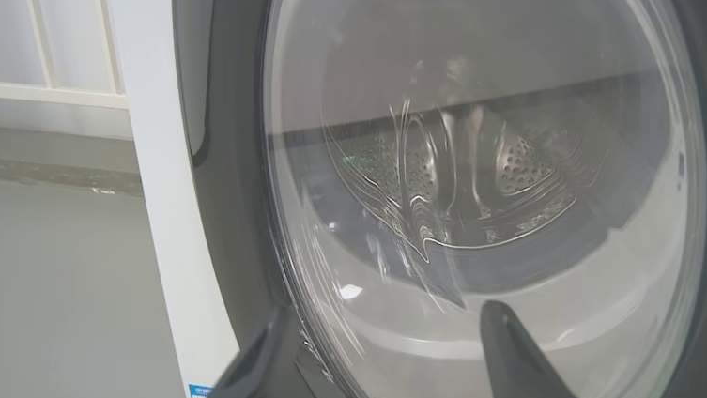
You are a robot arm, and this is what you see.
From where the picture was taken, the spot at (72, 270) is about 39.1 in away.
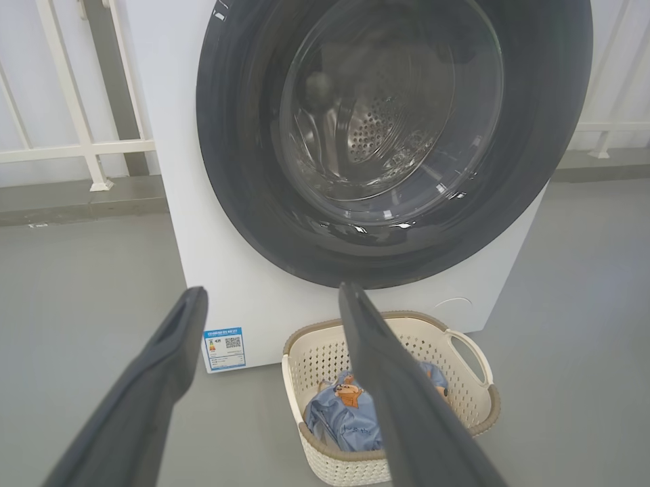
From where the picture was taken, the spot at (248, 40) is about 12.5 in away.
